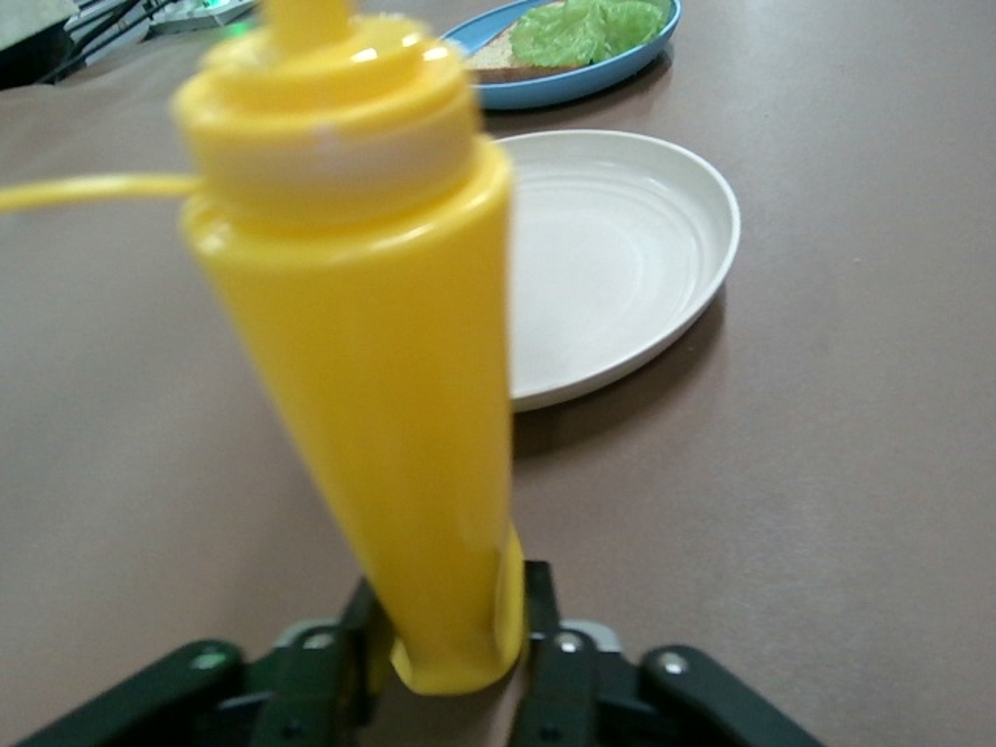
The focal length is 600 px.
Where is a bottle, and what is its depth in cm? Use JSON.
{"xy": [344, 218], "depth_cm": 6.2}
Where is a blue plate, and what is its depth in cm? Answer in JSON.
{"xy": [565, 86], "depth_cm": 39.2}
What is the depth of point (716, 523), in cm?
18.2
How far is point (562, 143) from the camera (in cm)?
32.8
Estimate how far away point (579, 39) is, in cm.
41.9
